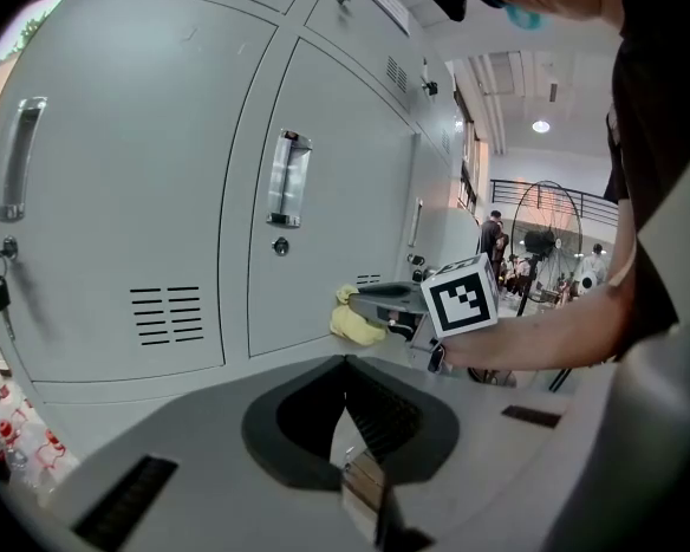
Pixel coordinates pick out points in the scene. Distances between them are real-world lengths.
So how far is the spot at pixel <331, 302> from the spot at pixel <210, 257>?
17.7 cm
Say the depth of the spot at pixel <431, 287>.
17.7 cm
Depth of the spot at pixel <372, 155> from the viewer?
25.3 cm
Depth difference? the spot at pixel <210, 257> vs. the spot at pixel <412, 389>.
7.7 cm
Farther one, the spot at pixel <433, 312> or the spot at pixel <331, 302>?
The spot at pixel <331, 302>
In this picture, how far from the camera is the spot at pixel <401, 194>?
33.1 cm
